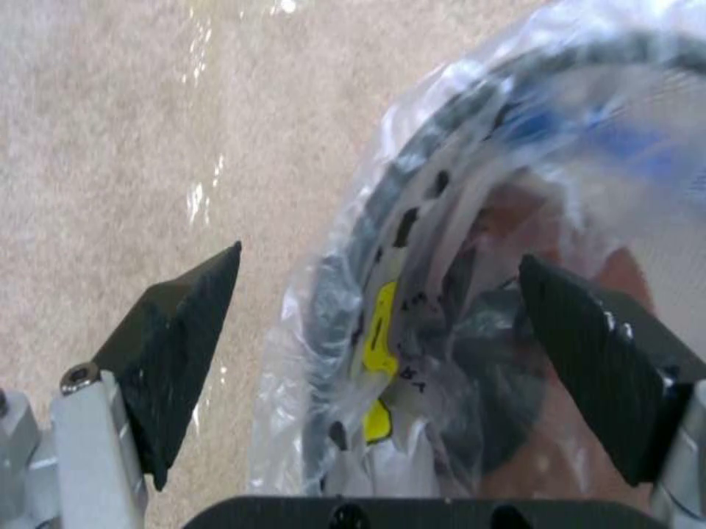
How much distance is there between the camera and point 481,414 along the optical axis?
1.083 ft

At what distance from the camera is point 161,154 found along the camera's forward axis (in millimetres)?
397

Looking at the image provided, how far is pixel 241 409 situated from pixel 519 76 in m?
0.345

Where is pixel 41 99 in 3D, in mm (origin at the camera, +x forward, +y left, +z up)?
(400, 352, 135)

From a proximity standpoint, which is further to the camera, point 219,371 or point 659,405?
point 219,371

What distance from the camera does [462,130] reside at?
0.138 m

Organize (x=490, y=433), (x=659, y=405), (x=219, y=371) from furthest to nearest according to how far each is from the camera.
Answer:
(x=219, y=371) > (x=490, y=433) > (x=659, y=405)

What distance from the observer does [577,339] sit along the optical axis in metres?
0.099

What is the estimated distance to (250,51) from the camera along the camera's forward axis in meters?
0.404

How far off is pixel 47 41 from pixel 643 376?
0.564 meters

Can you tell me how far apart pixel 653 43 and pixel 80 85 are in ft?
1.662

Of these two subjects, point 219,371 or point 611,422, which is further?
point 219,371

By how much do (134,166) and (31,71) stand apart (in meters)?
0.146

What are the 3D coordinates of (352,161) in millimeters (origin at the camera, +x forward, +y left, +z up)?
(401, 0, 83)

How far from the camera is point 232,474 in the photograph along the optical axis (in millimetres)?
366

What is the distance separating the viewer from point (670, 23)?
0.413ft

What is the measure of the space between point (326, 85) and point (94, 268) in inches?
11.74

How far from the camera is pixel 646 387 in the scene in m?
0.077

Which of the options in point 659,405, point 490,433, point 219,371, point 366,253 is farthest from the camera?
point 219,371

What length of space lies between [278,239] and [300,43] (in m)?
0.171

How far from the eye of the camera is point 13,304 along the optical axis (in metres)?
0.387

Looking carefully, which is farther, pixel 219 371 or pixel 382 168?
pixel 219 371

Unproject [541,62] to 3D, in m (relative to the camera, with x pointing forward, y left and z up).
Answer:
(0.130, -0.069, 0.054)
